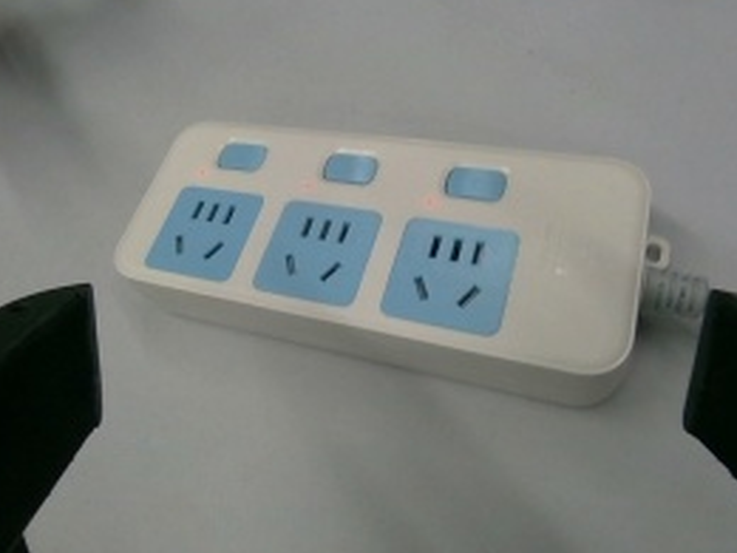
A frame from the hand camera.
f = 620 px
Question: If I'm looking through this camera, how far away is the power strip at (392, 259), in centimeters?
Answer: It's 19 cm away.

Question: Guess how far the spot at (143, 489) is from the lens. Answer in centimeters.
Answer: About 20 cm from the camera.

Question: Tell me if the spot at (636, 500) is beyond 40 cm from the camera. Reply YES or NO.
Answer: NO

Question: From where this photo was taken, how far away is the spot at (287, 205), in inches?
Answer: Roughly 8 in from the viewpoint.

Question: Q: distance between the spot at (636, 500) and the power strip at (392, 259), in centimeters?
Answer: The distance is about 9 cm.

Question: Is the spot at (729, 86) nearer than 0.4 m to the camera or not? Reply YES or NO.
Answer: YES

